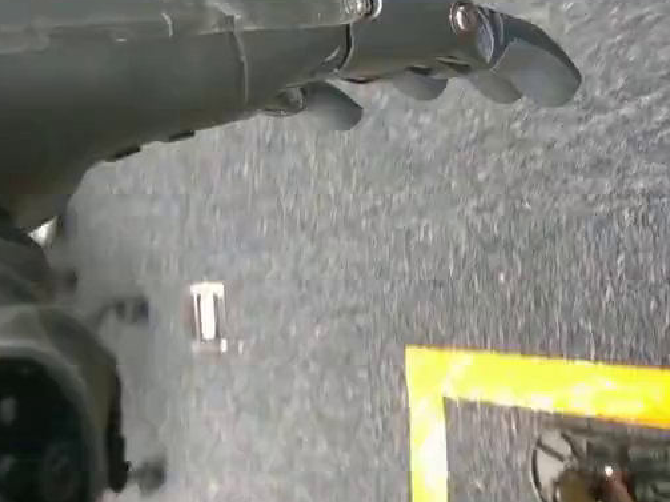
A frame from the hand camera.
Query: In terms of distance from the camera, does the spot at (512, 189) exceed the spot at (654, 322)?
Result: yes
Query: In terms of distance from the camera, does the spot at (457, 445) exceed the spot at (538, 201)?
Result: yes
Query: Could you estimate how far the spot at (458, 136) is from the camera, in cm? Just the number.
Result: 61.2
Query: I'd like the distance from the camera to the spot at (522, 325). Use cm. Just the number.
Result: 57.3
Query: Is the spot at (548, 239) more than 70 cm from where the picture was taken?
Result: no
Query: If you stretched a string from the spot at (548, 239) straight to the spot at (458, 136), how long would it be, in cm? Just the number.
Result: 15.2
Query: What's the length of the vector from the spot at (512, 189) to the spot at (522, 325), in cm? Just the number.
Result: 14.2
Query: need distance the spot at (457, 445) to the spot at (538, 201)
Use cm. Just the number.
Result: 29.1
